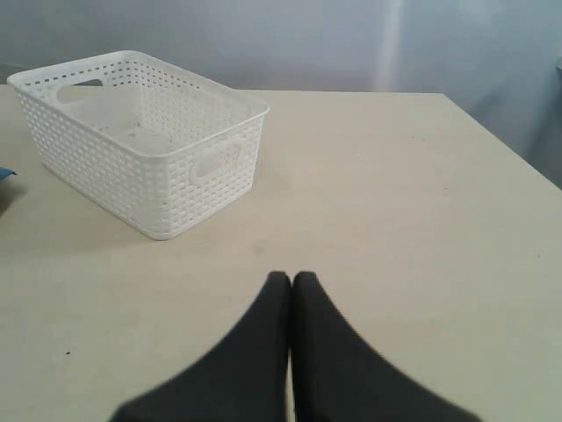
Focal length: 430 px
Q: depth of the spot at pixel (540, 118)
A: Approx. 106.1 cm.
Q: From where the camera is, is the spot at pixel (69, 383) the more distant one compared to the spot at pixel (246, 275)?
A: No.
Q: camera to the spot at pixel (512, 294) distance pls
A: Approx. 36.7 cm.
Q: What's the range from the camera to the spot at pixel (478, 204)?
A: Approx. 47.2 cm.
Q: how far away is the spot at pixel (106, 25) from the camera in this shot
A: Approx. 81.8 cm.
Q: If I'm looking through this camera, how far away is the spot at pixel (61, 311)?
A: Approx. 31.3 cm.
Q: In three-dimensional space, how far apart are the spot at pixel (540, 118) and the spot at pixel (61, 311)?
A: Approx. 112.0 cm.
